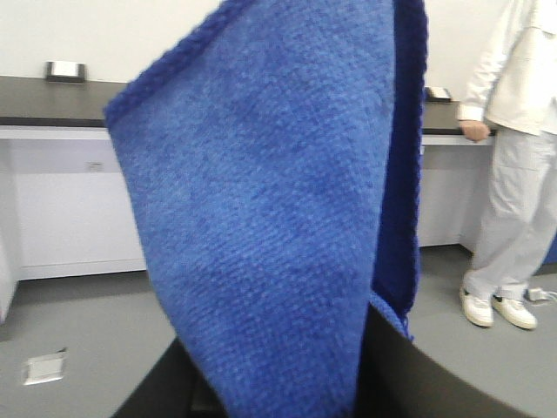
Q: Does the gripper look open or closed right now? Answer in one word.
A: Closed
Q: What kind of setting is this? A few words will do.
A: Indoor room with a grey floor
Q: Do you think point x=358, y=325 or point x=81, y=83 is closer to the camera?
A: point x=358, y=325
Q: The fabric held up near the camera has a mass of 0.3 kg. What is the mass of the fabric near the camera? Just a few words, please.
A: 0.3 kg
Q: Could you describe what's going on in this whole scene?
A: A large piece of blue fabric hangs in front of the camera, with the dark tips of the gripper at the bottom edge. Behind it is a room with a grey floor and a long white counter with a dark top. A person in light-coloured clothes and pale shoes stands on the right, with their head out of view.
